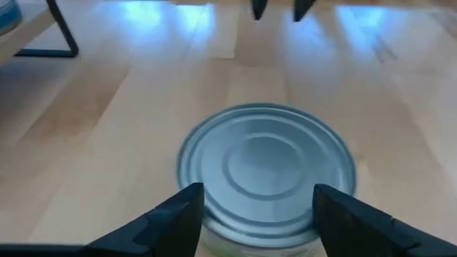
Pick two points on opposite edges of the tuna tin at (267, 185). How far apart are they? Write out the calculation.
Real size ~ 6.8 cm
Edge pixels: (188, 137), (311, 213)
Size in pixels = sqrt((311 - 188)**2 + (213 - 137)**2) = 145 px
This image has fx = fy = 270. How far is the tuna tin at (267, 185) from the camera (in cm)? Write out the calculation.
Depth = focal length * real size / size in pixels = 270 * 6.8 / 145 = 12.7 cm
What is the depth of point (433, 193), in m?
0.149
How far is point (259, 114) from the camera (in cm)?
14.2
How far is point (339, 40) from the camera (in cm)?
26.9
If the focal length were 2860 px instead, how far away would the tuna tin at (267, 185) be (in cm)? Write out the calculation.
Depth = focal length * real size / size in pixels = 2860 * 6.8 / 145 = 134.1 cm
